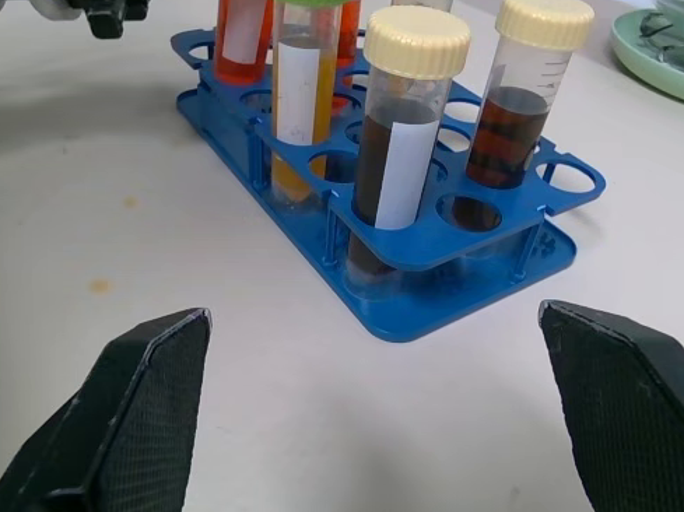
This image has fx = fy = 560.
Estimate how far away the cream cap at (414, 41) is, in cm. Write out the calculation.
Real size ~ 3.4 cm
Edge pixels: (367, 34), (468, 51)
Apparent size = sqrt((468 - 367)**2 + (51 - 34)**2) = 102 px
Distance = focal length * real size / apparent size = 560 * 3.4 / 102 = 18.7 cm
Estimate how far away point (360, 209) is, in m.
0.225
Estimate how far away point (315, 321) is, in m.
0.241
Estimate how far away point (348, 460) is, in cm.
19.2
